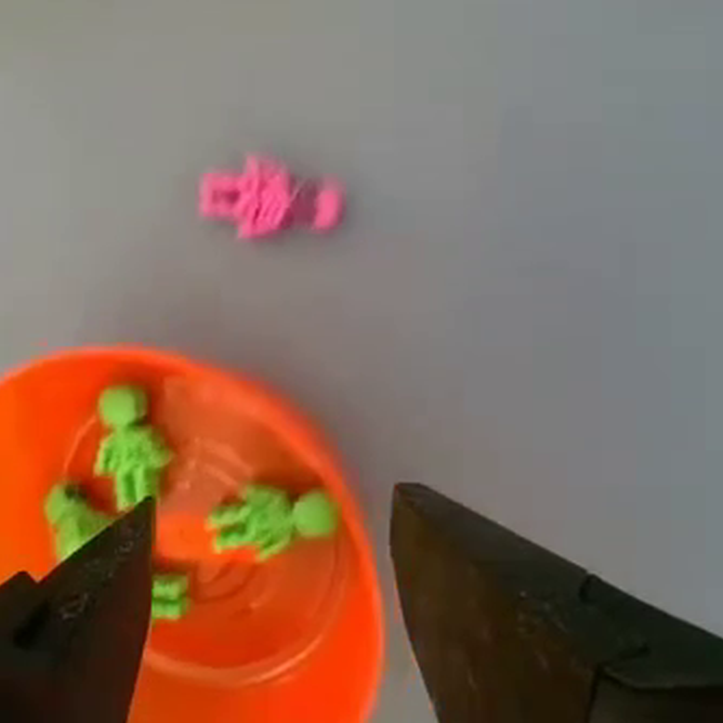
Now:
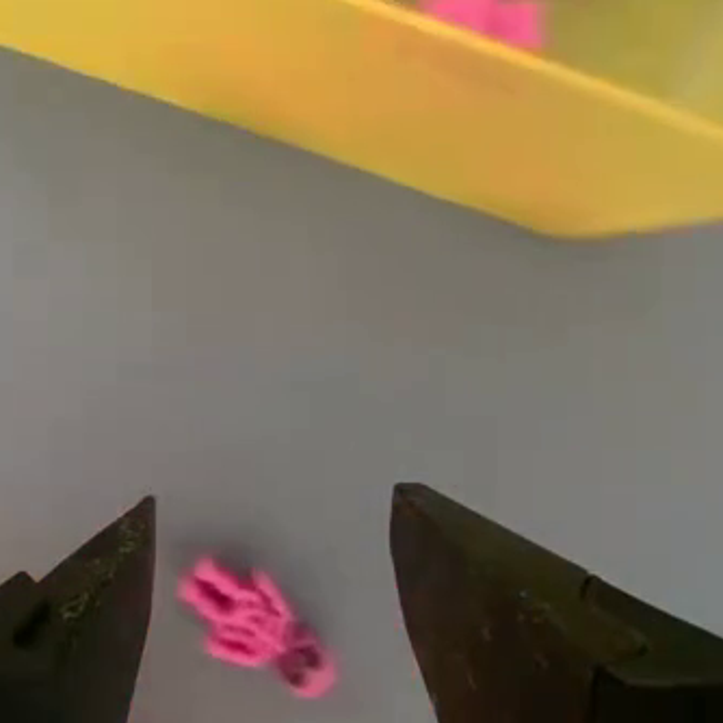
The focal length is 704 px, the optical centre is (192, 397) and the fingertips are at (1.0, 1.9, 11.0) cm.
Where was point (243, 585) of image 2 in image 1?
[242, 173]
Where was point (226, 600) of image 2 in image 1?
[232, 195]
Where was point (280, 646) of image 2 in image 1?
[280, 196]
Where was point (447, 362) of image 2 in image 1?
out of view
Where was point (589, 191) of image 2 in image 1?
out of view
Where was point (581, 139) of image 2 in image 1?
out of view
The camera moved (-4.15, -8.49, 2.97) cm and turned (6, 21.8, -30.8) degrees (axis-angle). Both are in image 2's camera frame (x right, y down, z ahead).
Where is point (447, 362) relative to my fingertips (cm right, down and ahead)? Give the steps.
Match in image 1: out of view, so can't triangulate
Estimated depth: about 15.0 cm
Right of the camera = (x - centre x) * depth / focal length = (447 - 192) * 15.0 / 704 = 5.4 cm
Down from the camera = (y - centre y) * depth / focal length = (362 - 397) * 15.0 / 704 = -0.7 cm
From the fingertips = (right, down, depth) - fingertips = (5.4, -0.7, 15.0) - (1.0, 1.9, 11.0) = (4.4, -2.6, 4.0) cm
Between the fingers? no
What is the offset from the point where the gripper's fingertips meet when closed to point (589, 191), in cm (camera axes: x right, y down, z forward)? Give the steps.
Match in image 1: out of view, so can't triangulate
Estimated depth: about 11.4 cm
Right of the camera = (x - centre x) * depth / focal length = (589 - 192) * 11.4 / 704 = 6.4 cm
Down from the camera = (y - centre y) * depth / focal length = (191 - 397) * 11.4 / 704 = -3.3 cm
From the fingertips = (right, down, depth) - fingertips = (6.4, -3.3, 11.4) - (1.0, 1.9, 11.0) = (5.4, -5.2, 0.4) cm
Between the fingers? no
